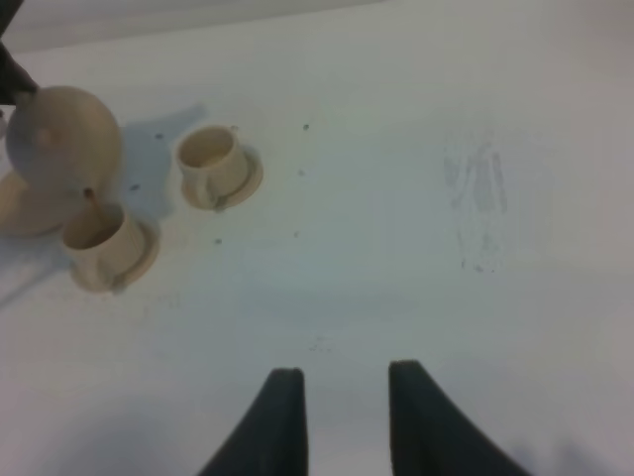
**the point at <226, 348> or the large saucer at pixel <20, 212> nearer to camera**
the point at <226, 348>

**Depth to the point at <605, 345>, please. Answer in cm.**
Around 39.0 cm.

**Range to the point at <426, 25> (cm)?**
66.4 cm or so.

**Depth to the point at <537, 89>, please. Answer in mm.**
562 mm from the camera.

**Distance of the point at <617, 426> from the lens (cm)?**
Roughly 9.6 cm from the viewpoint.

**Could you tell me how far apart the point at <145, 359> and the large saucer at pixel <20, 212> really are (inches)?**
~8.6 in

